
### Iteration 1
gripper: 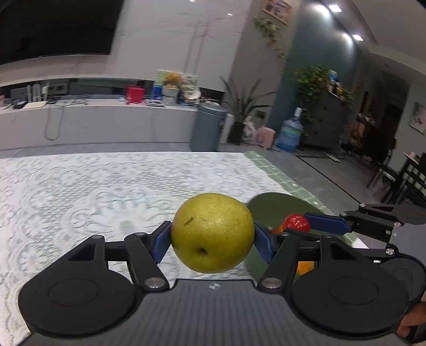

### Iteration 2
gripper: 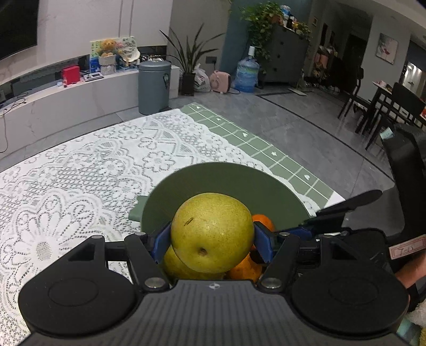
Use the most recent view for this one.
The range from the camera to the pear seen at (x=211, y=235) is 11.4 centimetres.
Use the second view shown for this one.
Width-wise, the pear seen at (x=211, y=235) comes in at 5.5 centimetres.
